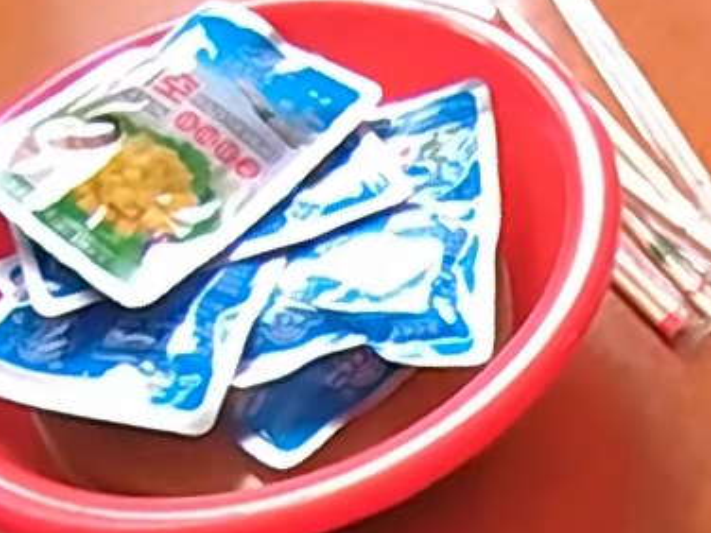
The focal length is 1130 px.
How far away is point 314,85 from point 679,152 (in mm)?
145

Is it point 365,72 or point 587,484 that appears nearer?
point 587,484

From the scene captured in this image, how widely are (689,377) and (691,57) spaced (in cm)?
17.8

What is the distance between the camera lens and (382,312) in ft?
1.165

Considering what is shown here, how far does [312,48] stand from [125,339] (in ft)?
0.453

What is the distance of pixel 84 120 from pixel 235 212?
0.065m

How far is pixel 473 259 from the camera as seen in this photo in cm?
36.3

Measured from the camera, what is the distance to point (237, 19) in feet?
1.455

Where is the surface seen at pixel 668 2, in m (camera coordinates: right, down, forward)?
(0.150, -0.126, 0.524)

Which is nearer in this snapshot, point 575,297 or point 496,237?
point 575,297

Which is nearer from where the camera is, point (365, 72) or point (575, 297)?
point (575, 297)

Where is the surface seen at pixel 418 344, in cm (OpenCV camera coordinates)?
(1.9, 2.3, 34.3)

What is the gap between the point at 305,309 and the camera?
1.186 feet

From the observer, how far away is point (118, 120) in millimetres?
402

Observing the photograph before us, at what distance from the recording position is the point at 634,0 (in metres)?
0.528

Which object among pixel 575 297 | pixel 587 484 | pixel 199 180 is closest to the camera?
pixel 575 297

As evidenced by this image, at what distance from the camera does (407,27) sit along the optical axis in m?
0.422

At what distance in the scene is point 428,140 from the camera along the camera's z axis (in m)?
0.409

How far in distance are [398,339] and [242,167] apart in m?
0.091

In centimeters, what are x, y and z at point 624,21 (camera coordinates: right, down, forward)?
(12.6, -11.4, 51.5)

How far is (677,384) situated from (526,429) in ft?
0.174

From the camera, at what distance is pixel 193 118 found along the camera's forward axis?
1.316 ft

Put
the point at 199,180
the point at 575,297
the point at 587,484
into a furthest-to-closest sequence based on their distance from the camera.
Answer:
1. the point at 199,180
2. the point at 587,484
3. the point at 575,297
